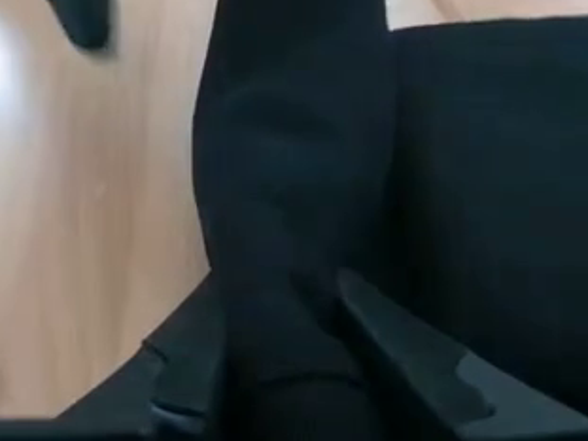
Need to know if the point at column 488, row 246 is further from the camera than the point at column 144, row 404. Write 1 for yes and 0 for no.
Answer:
1
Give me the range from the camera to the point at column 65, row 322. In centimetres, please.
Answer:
approximately 10.3 centimetres
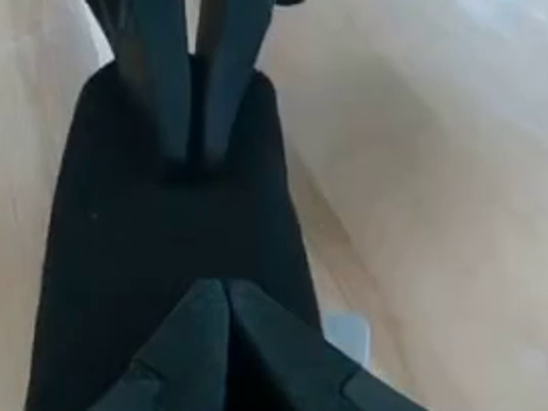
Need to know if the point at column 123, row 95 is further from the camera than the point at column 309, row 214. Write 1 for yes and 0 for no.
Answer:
0
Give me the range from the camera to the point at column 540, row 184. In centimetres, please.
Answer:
approximately 18.1 centimetres
